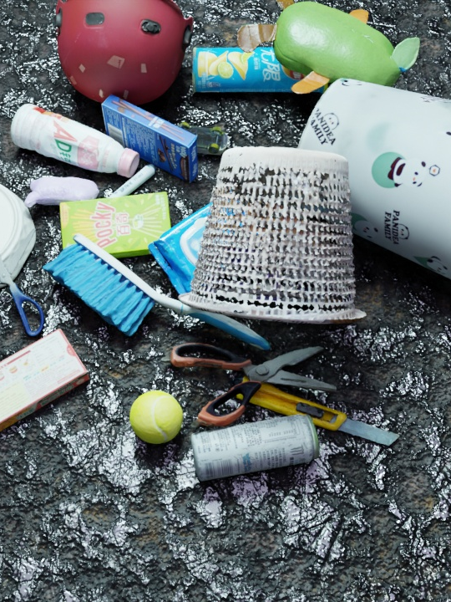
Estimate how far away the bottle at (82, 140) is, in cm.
116.6
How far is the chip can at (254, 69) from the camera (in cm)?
120.6
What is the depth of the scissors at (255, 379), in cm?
97.3
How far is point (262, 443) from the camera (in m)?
0.892
